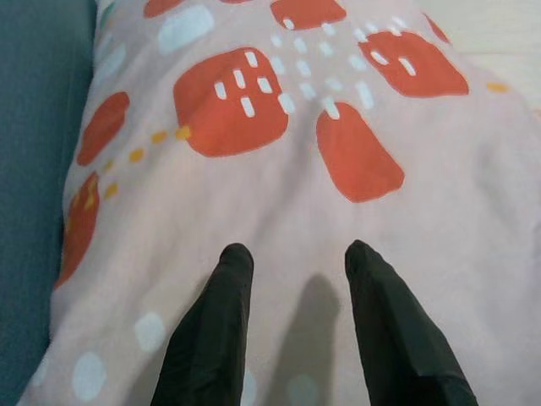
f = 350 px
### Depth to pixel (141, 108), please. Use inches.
7.5 in

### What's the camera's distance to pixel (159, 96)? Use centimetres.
19.2 cm

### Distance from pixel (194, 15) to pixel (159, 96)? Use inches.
3.0 in

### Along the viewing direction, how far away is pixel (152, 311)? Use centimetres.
12.9 cm

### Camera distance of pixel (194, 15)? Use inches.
9.0 in

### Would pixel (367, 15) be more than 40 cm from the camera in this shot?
nope

